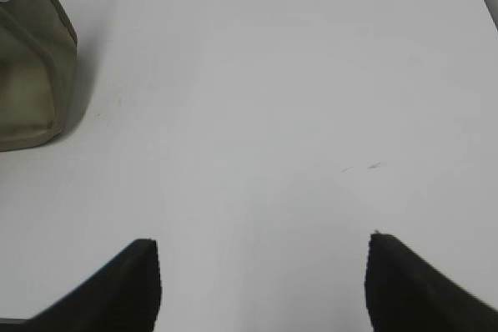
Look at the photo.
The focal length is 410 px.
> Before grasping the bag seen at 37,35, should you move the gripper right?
nope
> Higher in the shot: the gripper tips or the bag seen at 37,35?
the bag seen at 37,35
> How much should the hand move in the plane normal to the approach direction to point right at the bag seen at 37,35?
left: 194 mm, then up: 43 mm
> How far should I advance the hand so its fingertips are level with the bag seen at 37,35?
291 mm
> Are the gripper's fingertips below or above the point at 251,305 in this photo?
above
